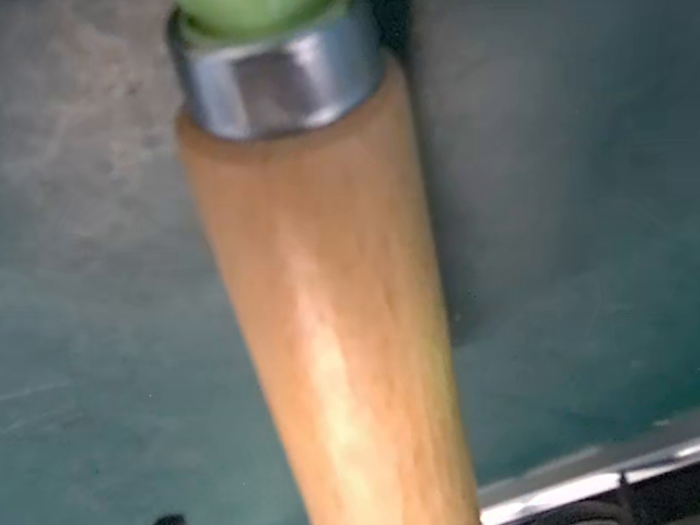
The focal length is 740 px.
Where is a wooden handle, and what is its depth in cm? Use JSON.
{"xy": [312, 205], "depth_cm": 7.1}
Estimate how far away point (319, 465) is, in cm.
8.8
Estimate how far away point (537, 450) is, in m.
0.164
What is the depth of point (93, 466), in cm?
14.9
